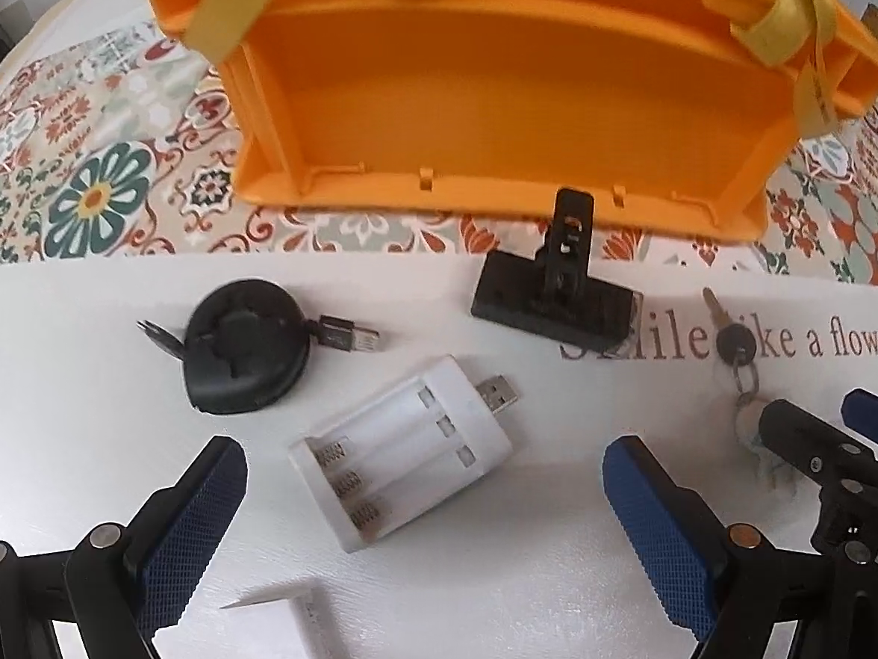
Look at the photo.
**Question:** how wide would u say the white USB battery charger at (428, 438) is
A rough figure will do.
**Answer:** 0.05 m.

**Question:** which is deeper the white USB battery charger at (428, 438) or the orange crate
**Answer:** The white USB battery charger.

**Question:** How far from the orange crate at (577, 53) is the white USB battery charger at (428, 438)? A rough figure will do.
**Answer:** 0.15 m.

